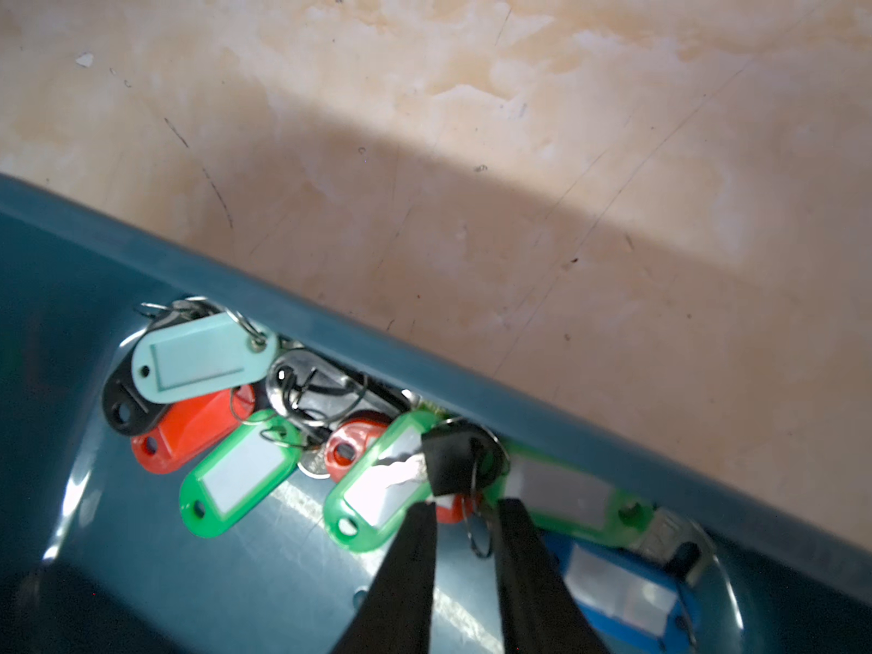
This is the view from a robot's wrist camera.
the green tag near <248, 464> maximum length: 0.049 m
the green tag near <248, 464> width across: 0.022 m
